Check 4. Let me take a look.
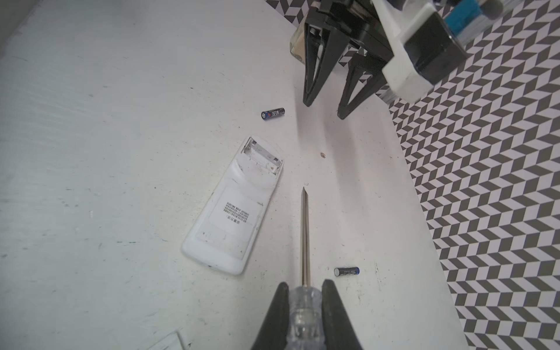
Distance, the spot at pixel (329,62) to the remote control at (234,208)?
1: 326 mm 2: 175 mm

2

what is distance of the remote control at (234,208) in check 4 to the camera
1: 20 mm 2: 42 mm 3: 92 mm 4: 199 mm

4

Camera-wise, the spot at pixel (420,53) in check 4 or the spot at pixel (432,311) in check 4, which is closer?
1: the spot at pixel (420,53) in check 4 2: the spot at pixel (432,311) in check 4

1

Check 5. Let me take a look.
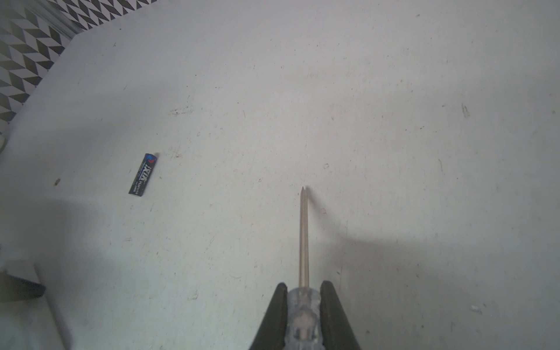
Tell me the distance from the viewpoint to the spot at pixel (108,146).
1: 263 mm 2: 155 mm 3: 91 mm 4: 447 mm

1

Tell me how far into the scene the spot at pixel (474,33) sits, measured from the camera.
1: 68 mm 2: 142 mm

2

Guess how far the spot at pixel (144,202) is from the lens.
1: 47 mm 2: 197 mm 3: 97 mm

2

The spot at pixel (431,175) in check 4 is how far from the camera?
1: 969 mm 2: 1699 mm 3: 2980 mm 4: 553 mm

4

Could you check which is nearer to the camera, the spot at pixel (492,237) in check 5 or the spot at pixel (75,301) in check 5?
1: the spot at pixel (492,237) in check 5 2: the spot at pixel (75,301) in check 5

1

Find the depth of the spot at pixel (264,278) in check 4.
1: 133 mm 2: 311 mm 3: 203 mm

3

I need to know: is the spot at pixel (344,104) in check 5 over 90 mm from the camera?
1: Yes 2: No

1

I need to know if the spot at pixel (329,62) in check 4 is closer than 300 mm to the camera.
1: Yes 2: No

1

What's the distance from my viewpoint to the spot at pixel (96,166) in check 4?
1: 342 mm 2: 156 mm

2

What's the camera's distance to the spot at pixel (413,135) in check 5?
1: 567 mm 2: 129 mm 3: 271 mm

2

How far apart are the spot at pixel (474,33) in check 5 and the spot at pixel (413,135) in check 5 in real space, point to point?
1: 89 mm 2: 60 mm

1

